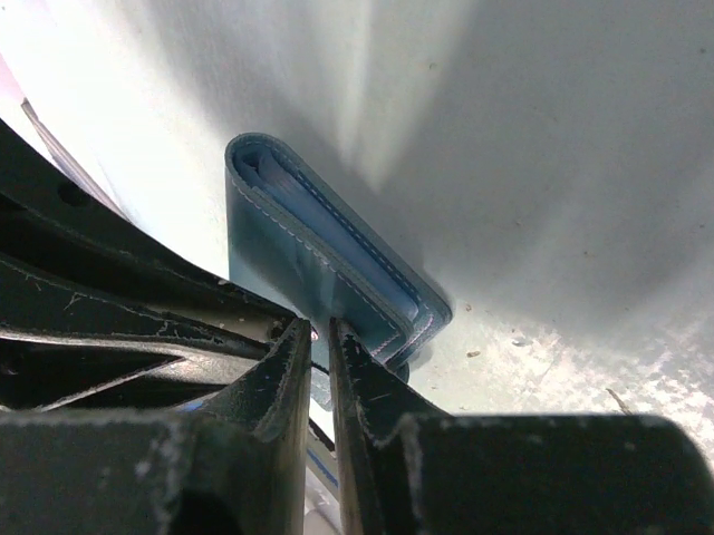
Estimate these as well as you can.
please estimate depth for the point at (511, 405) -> 13.0 centimeters
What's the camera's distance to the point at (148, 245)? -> 13.8 centimeters
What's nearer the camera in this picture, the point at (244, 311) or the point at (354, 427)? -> The point at (354, 427)
